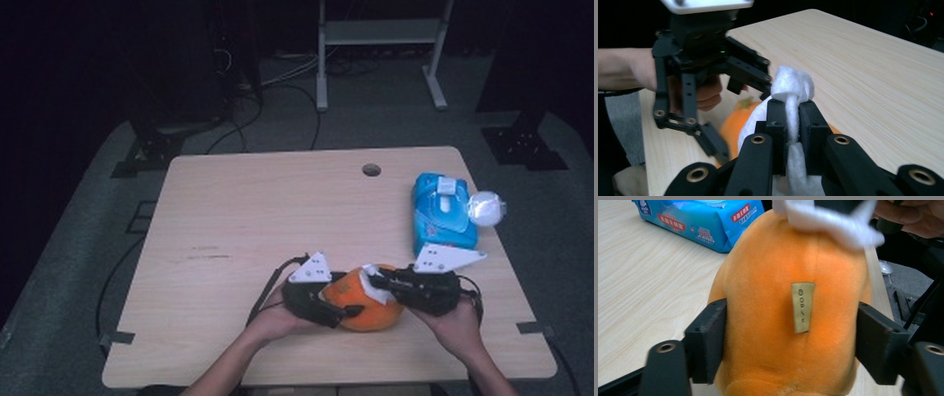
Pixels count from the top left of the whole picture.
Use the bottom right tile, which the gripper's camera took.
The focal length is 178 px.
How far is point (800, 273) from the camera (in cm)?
7.2
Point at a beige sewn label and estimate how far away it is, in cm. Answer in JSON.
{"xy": [803, 307], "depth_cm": 7.1}
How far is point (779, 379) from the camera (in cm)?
7.3
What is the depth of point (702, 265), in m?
0.25
